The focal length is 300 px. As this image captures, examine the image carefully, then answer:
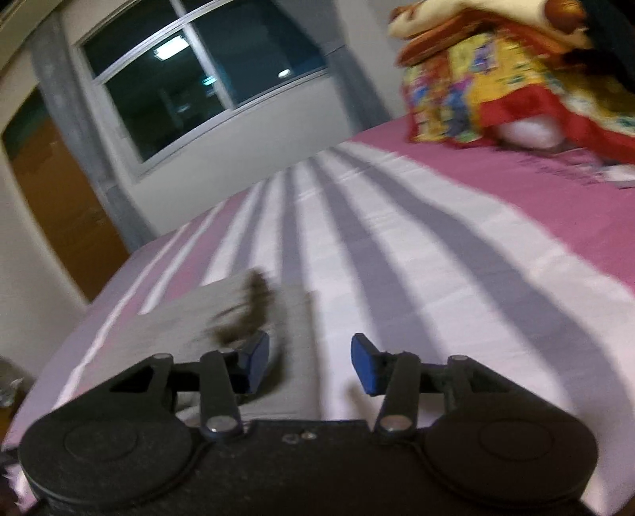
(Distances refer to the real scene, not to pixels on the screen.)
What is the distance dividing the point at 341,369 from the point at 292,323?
10.2cm

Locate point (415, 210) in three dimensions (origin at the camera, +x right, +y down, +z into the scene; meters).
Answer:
(0.153, -0.096, 0.408)

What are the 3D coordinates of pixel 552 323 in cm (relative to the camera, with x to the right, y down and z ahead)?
(18.2, 3.7, 16.6)

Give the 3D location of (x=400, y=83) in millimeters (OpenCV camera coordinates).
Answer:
(642, -1393, 1732)

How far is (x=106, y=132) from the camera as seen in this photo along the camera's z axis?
5.381 feet

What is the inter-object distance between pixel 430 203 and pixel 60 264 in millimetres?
2921

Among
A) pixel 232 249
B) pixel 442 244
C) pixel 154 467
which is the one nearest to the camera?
pixel 154 467

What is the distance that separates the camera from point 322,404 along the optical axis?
0.222 m

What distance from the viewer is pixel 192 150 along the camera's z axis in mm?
1845

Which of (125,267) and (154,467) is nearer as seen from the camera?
(154,467)

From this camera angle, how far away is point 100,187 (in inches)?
66.12

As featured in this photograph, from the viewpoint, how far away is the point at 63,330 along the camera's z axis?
6.000 ft

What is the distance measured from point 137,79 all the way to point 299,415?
2443 millimetres

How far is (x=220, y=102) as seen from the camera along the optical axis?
69.06 inches

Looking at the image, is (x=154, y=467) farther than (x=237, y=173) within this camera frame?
No

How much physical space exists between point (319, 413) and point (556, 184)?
0.429 m

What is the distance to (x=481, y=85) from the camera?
1.306 ft

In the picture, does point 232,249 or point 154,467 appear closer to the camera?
point 154,467

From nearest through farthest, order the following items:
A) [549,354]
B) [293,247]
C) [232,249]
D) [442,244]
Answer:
[549,354] → [442,244] → [293,247] → [232,249]

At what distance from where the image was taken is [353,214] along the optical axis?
1.602 ft

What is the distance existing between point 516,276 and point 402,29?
759 mm

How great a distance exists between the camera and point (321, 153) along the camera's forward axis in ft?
3.866

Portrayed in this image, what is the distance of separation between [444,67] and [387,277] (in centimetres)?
58.4
